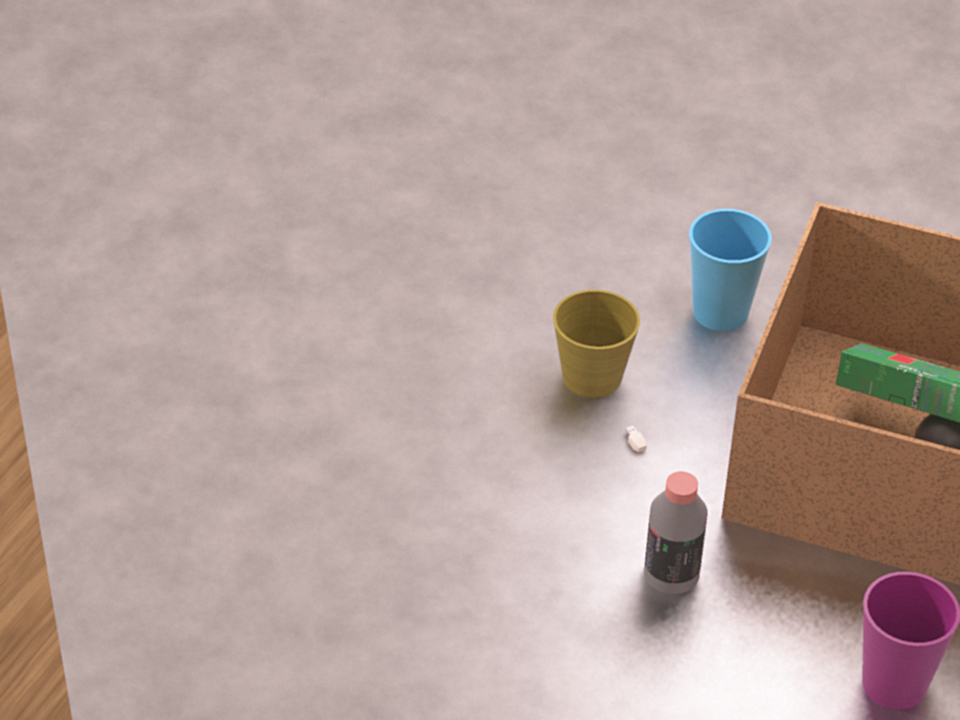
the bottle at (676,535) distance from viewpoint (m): 2.15
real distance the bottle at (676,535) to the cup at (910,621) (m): 0.23
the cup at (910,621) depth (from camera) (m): 2.12
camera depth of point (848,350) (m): 2.34
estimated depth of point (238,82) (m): 2.77
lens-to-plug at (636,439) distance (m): 2.34
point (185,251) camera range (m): 2.55
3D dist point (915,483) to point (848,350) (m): 0.22
